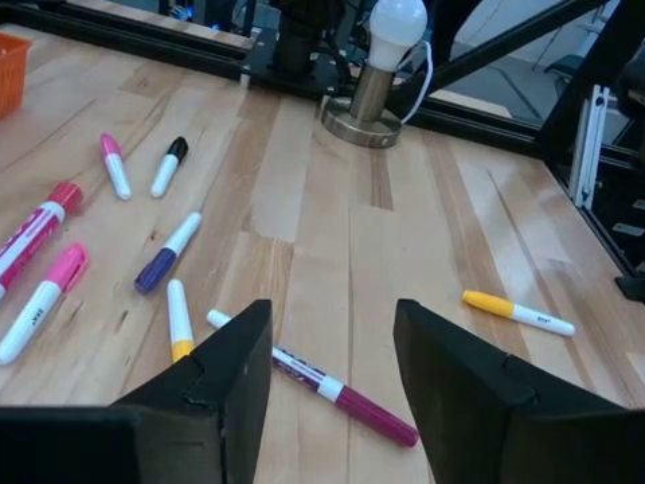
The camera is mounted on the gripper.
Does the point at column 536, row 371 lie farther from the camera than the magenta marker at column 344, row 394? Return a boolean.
False
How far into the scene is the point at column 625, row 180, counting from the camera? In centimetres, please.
Its depth is about 62 centimetres.
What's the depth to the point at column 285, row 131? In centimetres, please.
It's 48 centimetres away.
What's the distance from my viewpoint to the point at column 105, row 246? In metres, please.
Depth: 0.29 metres.
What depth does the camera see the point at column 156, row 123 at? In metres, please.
Looks like 0.43 metres.
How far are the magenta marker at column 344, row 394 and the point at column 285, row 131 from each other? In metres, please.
Somewhere around 0.33 metres.
